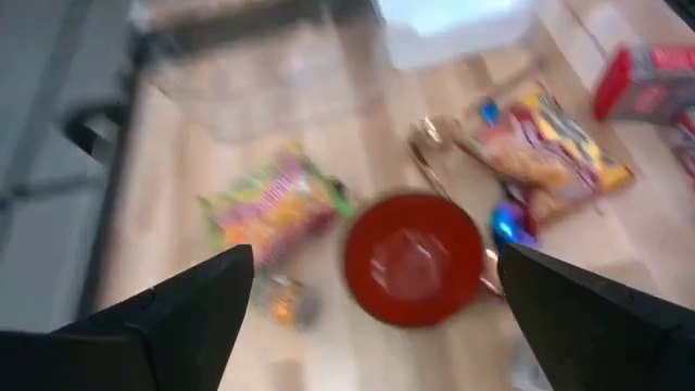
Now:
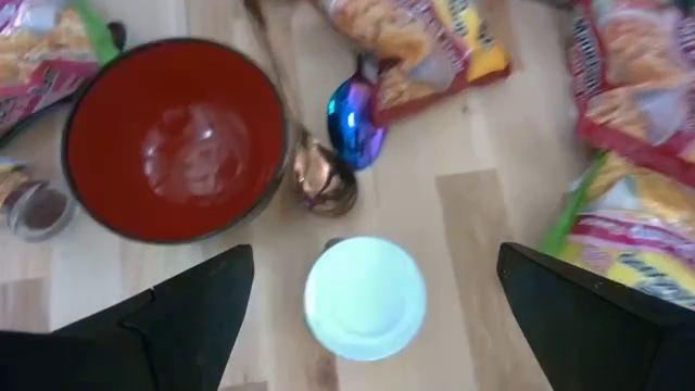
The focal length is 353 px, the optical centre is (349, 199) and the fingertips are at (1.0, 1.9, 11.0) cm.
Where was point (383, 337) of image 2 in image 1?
out of view
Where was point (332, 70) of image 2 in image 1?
[484, 193]
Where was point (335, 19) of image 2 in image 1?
[490, 162]
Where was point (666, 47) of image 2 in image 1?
out of view
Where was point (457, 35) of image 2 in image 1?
[586, 162]
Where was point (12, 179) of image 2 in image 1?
[292, 290]
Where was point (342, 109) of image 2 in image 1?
[501, 222]
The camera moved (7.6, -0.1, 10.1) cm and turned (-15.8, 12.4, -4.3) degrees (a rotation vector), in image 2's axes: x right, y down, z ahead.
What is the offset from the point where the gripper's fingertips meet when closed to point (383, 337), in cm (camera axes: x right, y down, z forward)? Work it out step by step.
Same point in image 1: out of view, so can't triangulate
Depth ≈ 12.4 cm
Right of the camera = (x - centre x) × depth / focal length = (383 - 349) × 12.4 / 353 = 1.2 cm
Down from the camera = (y - centre y) × depth / focal length = (337 - 199) × 12.4 / 353 = 4.8 cm
Offset = (right, down, depth) - fingertips = (1.2, 4.8, 12.4) - (1.0, 1.9, 11.0) = (0.2, 2.9, 1.4) cm
If I closed now, would that point be between the fingertips? no
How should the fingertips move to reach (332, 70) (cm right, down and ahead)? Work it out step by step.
Same point in image 1: (484, 193)
Lens distortion: small
Corrected for the turn = (484, 193) rotated by (15.8, -12.4, 4.3) degrees = (409, 103)
Parallax in x = 409 - 332 = 77 px
Pixels from centre = 409 - 349 = 60 px
Depth = (focal length × move right - pixels from centre × move ahead) / parallax = (353 × 7.6 - 60 × 10.1) / 77 = (2682.8 - 606) / 77 = 2076.8 / 77 = 27.0 cm
Right of the camera = (x - centre x) × depth / focal length = (332 - 349) × 27.0 / 353 = -1.3 cm
Down from the camera = (y - centre y) × depth / focal length = (70 - 199) × 27.0 / 353 = -9.9 cm
Offset = (right, down, depth) - fingertips = (-1.3, -9.9, 27.0) - (1.0, 1.9, 11.0) = (-2.3, -11.8, 16.0) cm
If I closed now, would that point be between the fingertips? no
